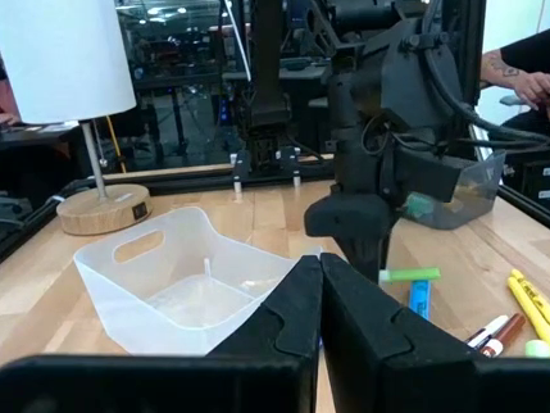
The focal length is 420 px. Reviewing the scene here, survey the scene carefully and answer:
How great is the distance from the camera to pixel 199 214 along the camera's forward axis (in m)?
0.452

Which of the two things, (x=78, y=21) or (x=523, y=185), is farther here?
(x=523, y=185)

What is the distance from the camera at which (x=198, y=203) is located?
0.710 metres

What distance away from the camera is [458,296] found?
407mm

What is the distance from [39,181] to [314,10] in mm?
2274

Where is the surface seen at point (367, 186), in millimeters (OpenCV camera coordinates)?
(83, -18, 372)

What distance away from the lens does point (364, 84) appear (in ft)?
1.073

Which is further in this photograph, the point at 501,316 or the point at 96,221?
the point at 96,221

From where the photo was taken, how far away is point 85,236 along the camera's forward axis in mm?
611

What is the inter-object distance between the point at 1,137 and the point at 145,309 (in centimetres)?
192.6

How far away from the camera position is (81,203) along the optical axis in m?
0.654

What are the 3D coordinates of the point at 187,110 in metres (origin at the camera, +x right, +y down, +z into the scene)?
(-0.699, -0.767, 3.332)

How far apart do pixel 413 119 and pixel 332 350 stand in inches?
9.82

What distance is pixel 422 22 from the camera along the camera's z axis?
298 mm

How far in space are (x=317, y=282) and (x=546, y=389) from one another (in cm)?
5.4

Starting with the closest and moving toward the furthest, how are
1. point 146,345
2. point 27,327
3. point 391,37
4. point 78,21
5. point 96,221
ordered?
point 391,37
point 146,345
point 27,327
point 78,21
point 96,221

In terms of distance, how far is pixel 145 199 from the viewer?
65.3 centimetres

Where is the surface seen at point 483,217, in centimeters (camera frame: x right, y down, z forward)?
(29.1, 1.5, 57.0)

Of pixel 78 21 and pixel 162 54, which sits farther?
pixel 162 54

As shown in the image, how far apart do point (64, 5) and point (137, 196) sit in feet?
0.918

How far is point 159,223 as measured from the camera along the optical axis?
43.9 centimetres

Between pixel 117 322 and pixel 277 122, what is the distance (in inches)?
17.24

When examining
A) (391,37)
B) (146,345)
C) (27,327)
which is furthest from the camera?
(27,327)
